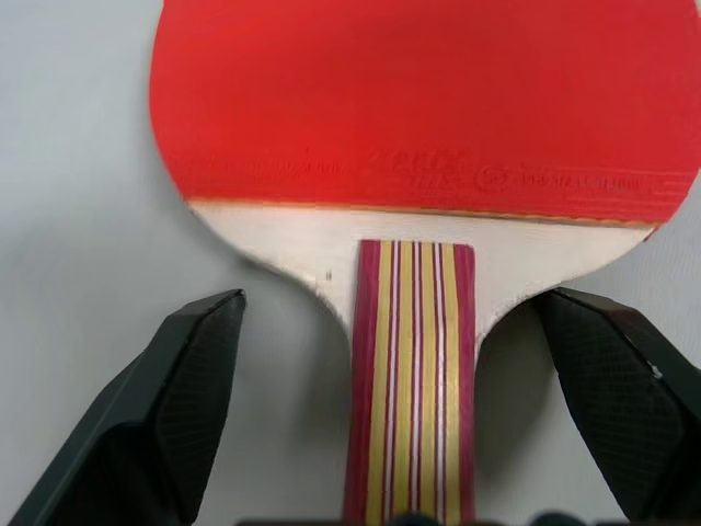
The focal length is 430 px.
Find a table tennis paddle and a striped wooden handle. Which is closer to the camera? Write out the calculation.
Table tennis paddle: at (434, 161), depth ~ 9.9 cm
Striped wooden handle: at (410, 448), depth ~ 7.1 cm
Compare the depths: 7.1 < 9.9
Closer to the camera: striped wooden handle
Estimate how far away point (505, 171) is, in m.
0.097
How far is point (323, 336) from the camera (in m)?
0.106
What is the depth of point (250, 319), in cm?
10.8
